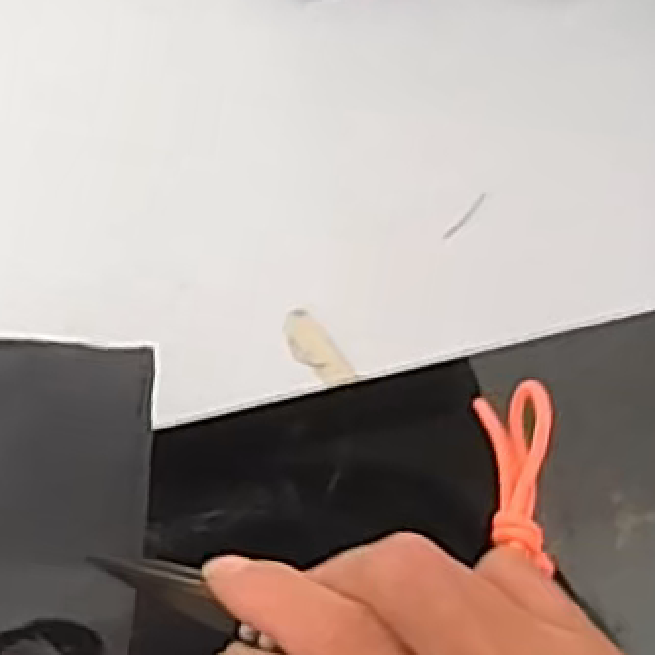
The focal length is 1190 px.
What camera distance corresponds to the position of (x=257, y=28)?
370 mm

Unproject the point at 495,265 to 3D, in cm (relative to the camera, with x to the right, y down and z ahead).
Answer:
(5.1, -1.8, 38.0)

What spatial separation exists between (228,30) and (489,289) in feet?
0.366

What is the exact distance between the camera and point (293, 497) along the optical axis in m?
0.456

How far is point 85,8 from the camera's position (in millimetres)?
359

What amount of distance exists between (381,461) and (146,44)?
0.175 m

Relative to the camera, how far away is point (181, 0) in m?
0.365

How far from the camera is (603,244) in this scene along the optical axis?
0.386 meters

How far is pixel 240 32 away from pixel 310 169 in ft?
0.150

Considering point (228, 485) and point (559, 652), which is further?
point (228, 485)

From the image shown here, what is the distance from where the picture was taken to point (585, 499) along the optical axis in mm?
1246

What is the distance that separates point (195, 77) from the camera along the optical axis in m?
0.368

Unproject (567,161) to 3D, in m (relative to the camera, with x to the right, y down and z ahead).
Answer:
(0.073, -0.050, 0.388)

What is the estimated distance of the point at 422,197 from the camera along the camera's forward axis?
379mm

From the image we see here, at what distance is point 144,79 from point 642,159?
0.157m

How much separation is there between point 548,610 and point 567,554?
1.022m

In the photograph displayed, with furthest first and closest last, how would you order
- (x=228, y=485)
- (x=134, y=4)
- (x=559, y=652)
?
1. (x=228, y=485)
2. (x=134, y=4)
3. (x=559, y=652)

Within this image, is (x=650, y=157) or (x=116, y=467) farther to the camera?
(x=650, y=157)

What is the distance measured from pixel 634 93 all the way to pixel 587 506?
35.59 inches

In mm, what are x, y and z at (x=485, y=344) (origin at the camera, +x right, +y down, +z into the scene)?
(48, 6, 376)

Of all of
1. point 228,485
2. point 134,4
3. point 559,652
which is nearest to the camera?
point 559,652

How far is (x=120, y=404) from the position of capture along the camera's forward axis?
0.849 ft

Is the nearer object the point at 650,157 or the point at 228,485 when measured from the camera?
the point at 650,157
